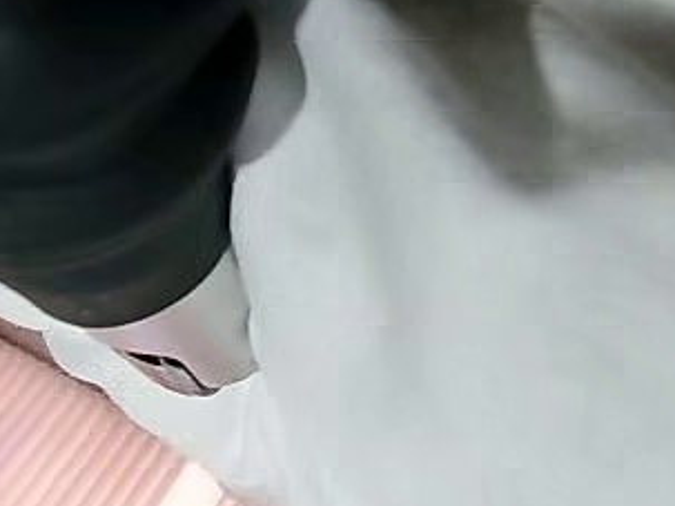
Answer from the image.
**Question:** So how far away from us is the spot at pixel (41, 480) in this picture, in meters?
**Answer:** 1.554 meters

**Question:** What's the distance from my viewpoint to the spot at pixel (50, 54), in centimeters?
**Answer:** 7.3 centimeters

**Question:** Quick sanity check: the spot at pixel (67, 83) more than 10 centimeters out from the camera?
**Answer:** Nope

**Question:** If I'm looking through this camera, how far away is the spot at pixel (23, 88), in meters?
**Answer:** 0.074 meters

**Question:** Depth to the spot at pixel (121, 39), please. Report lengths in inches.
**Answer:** 3.0 inches

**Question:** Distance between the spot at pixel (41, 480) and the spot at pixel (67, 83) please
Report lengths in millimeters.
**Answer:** 1707 millimeters

